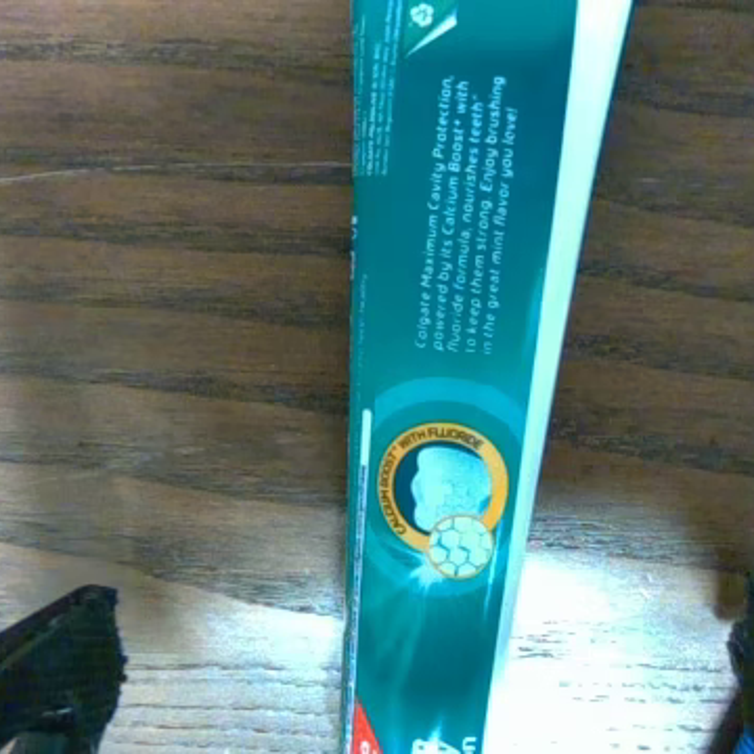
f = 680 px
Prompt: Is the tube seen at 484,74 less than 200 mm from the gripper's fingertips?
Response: Yes

